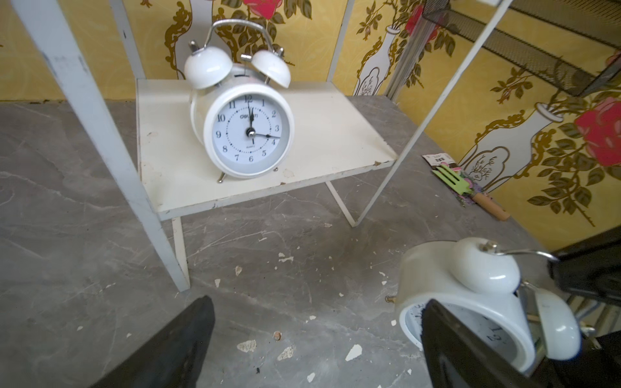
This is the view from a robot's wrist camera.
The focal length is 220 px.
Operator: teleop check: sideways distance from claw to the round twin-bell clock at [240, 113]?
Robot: 5.6 cm left.
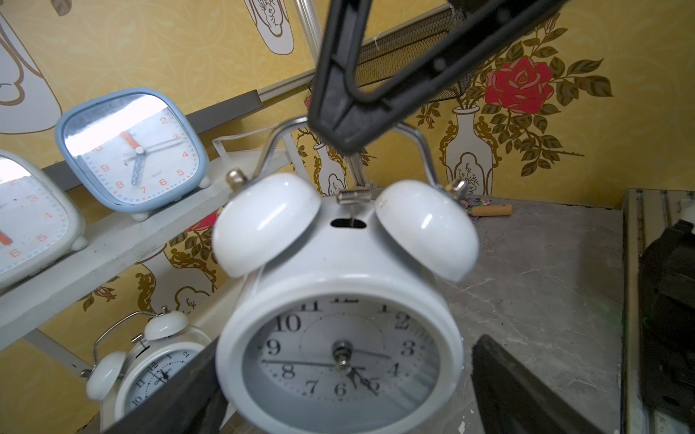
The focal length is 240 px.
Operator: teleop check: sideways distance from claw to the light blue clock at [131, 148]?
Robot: 19.1 cm left.
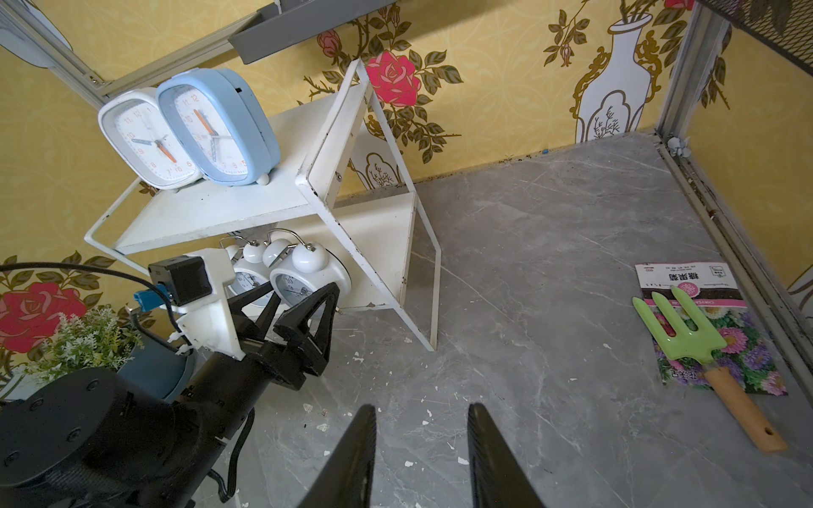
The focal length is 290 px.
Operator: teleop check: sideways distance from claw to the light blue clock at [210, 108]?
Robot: 18.3 cm left.
